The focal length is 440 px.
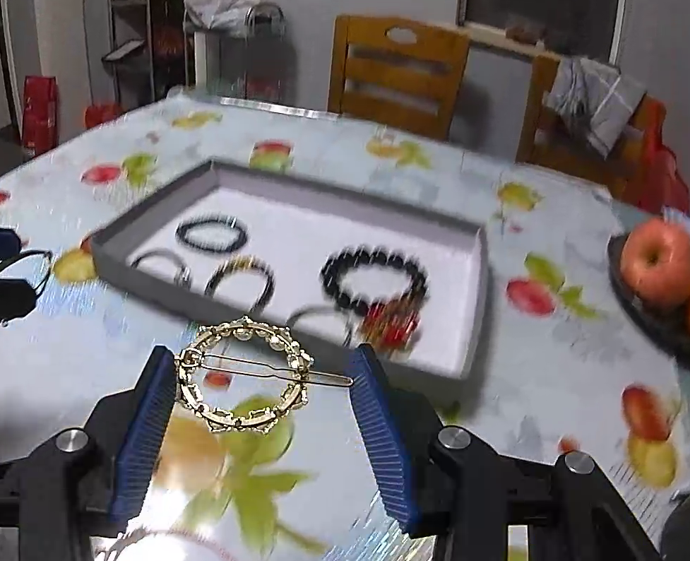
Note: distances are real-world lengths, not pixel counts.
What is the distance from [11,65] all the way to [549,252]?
2926mm

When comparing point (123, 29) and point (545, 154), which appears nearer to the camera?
point (545, 154)

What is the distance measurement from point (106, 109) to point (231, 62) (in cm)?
125.2

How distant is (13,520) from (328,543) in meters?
0.17

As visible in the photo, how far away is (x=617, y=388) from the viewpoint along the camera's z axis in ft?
0.99

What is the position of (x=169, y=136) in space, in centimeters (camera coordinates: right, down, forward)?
(-25.0, -21.1, 57.2)

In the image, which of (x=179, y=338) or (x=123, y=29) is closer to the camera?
(x=179, y=338)

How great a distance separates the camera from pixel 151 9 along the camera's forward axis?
200.7 centimetres

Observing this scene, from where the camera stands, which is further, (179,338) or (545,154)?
(545,154)

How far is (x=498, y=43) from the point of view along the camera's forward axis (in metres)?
1.12

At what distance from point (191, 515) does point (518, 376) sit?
0.24 meters

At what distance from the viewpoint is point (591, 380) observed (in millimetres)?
307

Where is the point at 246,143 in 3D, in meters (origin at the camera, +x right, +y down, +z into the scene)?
(-0.133, -0.190, 0.573)

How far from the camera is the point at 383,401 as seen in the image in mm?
98

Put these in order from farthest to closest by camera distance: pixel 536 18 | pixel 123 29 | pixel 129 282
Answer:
pixel 123 29
pixel 536 18
pixel 129 282

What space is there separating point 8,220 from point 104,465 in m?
0.45

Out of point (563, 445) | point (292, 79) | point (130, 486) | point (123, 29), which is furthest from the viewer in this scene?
point (123, 29)

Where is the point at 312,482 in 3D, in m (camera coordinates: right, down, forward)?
(-0.014, 0.112, 0.223)

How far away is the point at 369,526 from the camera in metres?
0.20

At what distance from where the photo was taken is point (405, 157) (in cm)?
59.4

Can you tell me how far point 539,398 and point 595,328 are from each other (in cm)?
12.0

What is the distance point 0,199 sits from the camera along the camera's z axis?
15.50 inches

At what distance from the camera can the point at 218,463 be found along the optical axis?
0.724ft
